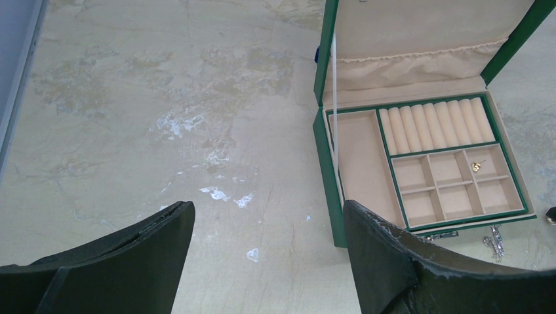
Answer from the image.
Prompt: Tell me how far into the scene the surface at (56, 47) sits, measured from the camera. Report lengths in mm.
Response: Roughly 430 millimetres

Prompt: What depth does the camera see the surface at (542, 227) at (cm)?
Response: Roughly 37.7 centimetres

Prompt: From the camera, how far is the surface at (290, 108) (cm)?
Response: Roughly 41.4 centimetres

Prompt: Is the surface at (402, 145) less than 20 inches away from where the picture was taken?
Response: Yes

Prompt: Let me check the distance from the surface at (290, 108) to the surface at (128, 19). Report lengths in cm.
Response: Roughly 30.1 centimetres

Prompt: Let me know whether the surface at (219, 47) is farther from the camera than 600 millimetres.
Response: No

